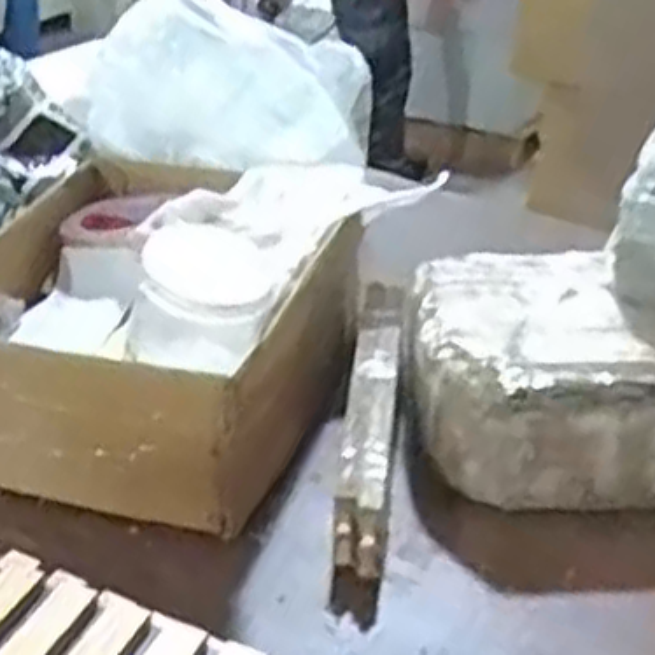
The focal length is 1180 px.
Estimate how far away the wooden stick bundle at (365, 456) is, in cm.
82.7
